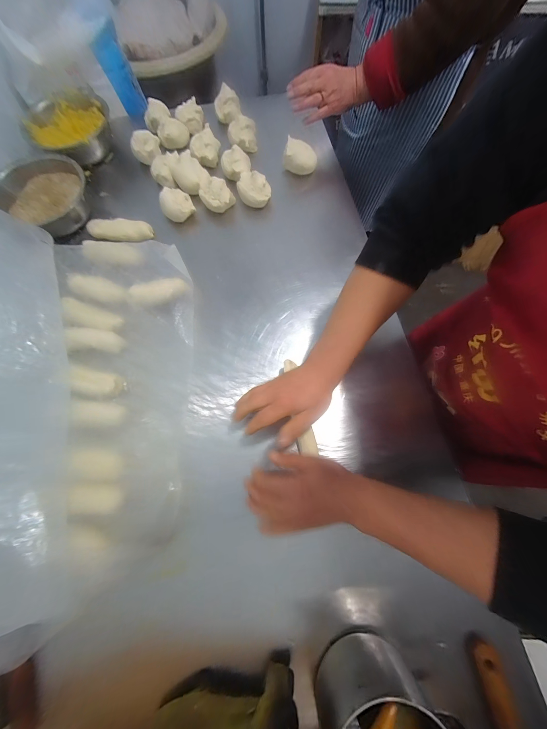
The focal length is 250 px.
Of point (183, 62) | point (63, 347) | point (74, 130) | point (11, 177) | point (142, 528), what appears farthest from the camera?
point (183, 62)

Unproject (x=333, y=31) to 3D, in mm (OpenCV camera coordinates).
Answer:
(251, -1396, 1043)

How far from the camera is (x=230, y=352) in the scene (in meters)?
0.488

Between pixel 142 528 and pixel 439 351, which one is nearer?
pixel 142 528

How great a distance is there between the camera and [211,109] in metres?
0.664

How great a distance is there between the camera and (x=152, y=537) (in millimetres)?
386

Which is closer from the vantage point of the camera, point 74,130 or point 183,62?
point 74,130

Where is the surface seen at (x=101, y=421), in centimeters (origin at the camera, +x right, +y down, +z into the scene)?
(-29.6, 9.7, 42.8)

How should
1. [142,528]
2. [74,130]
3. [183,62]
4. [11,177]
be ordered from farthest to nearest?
[183,62]
[74,130]
[11,177]
[142,528]

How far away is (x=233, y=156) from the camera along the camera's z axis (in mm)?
569

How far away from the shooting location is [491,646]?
1.126ft

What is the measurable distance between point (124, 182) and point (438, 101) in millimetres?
840

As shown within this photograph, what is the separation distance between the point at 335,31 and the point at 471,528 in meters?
1.744

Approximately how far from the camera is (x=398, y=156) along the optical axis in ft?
2.409

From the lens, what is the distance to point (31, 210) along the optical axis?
56.8 centimetres

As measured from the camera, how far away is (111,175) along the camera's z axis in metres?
0.662

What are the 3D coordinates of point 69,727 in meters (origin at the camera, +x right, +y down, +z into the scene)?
(-0.290, 0.516, 0.354)

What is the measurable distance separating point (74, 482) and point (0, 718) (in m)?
0.285

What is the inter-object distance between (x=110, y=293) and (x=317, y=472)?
0.507m

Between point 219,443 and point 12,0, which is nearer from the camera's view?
point 219,443

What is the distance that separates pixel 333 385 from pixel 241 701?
0.433 m

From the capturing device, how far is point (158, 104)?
61.9cm

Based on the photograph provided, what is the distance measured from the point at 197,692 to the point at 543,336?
1.931 feet
